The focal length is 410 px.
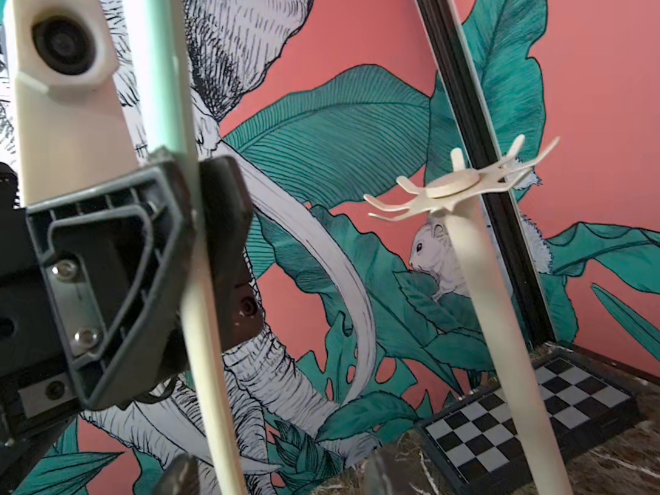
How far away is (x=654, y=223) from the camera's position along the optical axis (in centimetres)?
55.0

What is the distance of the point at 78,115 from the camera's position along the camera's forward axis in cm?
14.8

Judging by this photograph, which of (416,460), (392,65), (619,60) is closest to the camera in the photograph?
(619,60)

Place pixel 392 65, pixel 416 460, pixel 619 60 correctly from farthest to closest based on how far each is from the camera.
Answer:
pixel 392 65, pixel 416 460, pixel 619 60

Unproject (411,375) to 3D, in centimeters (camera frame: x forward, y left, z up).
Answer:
(73.7, -13.4, -20.5)

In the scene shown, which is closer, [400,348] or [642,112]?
[642,112]

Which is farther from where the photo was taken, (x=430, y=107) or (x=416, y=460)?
(x=430, y=107)

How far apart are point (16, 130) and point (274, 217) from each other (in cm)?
49.0

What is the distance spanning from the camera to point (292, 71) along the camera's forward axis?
0.611 m

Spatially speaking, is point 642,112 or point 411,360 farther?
point 411,360

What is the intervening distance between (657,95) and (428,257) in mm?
348

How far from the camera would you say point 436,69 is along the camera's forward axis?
0.698 metres

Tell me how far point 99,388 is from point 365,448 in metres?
0.682

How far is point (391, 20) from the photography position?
0.661 m

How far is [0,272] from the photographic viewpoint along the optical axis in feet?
0.386

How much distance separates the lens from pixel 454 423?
2.000 ft

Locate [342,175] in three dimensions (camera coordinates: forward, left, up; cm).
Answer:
(65.7, -1.5, 10.7)

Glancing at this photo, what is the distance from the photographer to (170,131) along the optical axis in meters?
0.088

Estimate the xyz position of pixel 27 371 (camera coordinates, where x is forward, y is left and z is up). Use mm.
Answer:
(124, 101, -39)

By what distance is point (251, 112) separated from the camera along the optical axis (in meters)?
0.595

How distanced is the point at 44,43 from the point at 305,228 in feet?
1.686

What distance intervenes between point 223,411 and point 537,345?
2.619 ft

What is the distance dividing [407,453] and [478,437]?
119 millimetres
